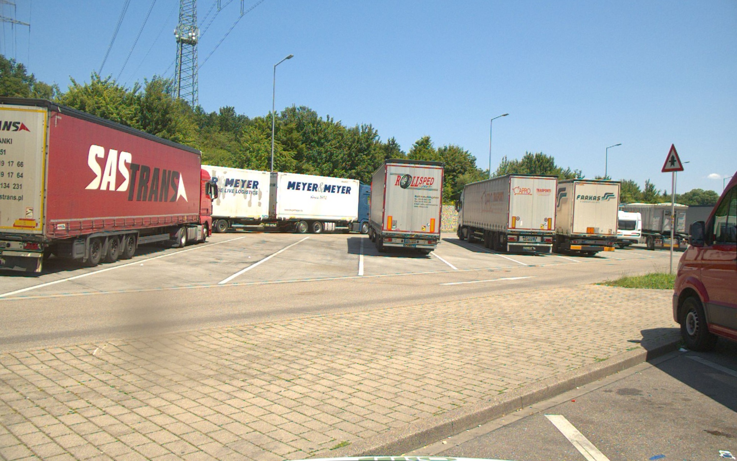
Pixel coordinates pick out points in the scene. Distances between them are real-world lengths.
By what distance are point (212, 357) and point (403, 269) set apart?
1532 centimetres

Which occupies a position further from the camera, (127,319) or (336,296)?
(336,296)

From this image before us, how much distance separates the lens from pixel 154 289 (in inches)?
554

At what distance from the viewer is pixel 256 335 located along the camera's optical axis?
7542 millimetres

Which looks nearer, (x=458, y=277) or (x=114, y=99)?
(x=458, y=277)

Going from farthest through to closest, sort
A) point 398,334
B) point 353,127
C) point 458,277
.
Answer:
point 353,127, point 458,277, point 398,334

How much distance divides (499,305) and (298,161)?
149 feet

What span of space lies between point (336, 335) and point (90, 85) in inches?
1661

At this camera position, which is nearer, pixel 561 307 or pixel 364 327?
pixel 364 327

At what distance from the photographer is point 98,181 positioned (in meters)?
17.4

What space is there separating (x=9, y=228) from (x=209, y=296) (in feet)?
19.1

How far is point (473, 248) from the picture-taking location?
35350 mm

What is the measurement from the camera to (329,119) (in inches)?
2424

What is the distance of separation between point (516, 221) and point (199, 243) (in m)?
15.8

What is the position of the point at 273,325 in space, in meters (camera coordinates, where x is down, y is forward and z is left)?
(1.23, 8.16, 1.34)

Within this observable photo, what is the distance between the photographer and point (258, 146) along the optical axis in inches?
2017

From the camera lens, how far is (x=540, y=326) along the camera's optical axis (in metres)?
8.89

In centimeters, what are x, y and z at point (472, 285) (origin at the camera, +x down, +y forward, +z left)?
(143, 1594, -252)

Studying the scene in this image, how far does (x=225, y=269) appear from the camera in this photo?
1866cm

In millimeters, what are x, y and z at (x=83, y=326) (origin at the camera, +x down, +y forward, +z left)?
(1332, 8670, 4079)

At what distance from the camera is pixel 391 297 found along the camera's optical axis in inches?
500

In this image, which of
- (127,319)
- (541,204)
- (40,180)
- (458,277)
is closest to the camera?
(127,319)

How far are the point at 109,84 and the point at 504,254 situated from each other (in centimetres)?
3131
